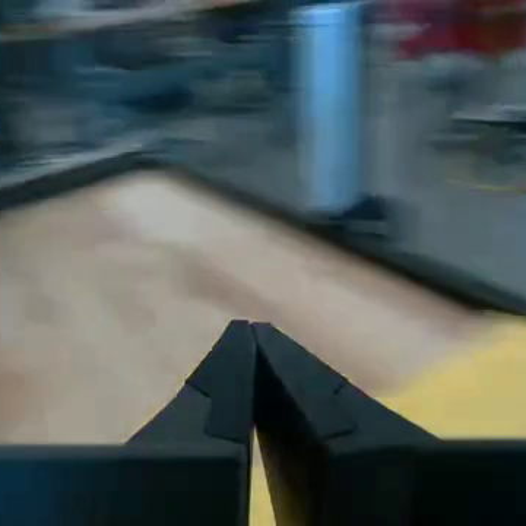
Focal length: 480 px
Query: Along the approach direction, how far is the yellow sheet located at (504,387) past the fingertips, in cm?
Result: approximately 13.8 cm
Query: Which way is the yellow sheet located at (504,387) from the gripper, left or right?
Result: right
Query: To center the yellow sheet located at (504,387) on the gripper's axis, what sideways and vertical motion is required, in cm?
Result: right 16.2 cm, then down 10.8 cm
